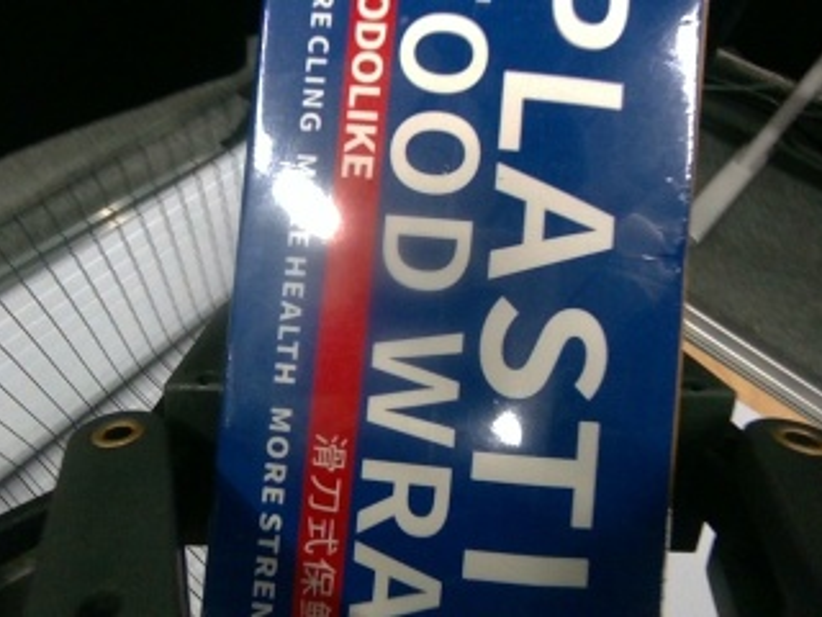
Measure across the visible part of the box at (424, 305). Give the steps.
Actual size: about 4.7 cm
Edges: (236, 292), (679, 324)
Apparent size = sqrt((679 - 236)^2 + (324 - 292)^2) = 444 px
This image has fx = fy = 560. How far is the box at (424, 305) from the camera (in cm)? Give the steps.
Depth = focal length * actual size / apparent size = 560 * 4.7 / 444 = 5.9 cm
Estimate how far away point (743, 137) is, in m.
1.54
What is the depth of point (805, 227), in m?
1.37
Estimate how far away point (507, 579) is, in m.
0.06
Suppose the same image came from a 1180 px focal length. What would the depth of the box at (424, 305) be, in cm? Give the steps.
Depth = focal length * actual size / apparent size = 1180 * 4.7 / 444 = 12.5 cm
